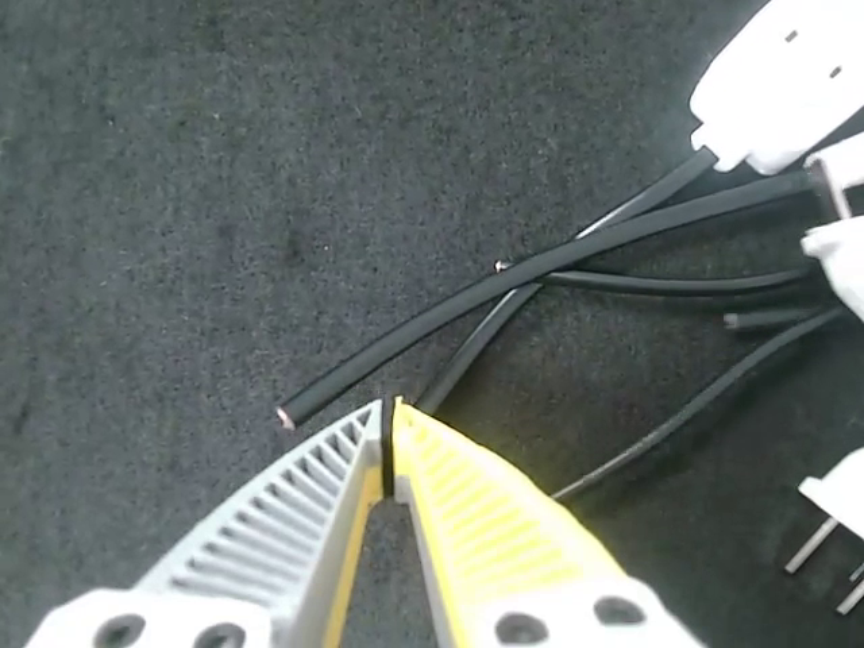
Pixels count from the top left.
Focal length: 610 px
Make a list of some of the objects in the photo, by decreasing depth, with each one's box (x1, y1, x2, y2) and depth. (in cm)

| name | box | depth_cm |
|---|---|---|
| black cable | [539, 265, 814, 297] | 14.4 |
| black cable | [724, 306, 819, 333] | 14.2 |
| black cable | [416, 148, 717, 413] | 13.9 |
| black cable | [277, 173, 807, 428] | 13.1 |
| white power plug | [802, 134, 864, 320] | 12.5 |
| white power plug | [690, 0, 864, 174] | 12.5 |
| white power plug | [786, 448, 864, 616] | 12.4 |

